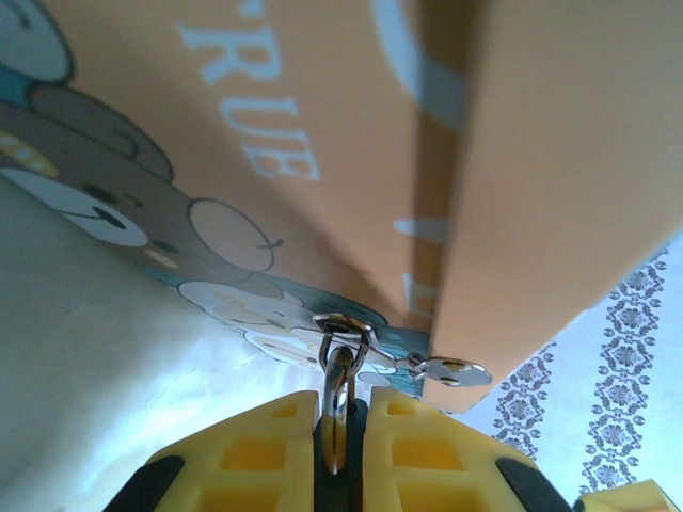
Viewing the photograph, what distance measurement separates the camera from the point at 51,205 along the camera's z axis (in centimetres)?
6.6

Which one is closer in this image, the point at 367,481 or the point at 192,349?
the point at 367,481

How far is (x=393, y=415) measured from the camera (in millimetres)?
78

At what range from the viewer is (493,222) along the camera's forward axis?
1.66 inches

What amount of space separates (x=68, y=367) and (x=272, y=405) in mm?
39

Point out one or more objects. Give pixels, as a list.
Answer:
- tin [320,160]

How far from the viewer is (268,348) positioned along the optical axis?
14.7 cm

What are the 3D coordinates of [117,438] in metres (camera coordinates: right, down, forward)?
(-0.049, 0.041, 0.094)

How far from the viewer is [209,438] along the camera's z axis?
0.228 feet

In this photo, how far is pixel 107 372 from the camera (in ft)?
0.285

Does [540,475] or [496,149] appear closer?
[496,149]

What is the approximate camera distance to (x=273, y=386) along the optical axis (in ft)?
0.590

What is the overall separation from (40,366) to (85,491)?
3.4 centimetres

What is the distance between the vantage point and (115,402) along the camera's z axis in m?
0.091

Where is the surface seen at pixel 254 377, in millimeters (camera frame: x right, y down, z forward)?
(-30, 45, 159)

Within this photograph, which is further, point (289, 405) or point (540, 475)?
point (289, 405)

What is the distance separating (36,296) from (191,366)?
55 mm
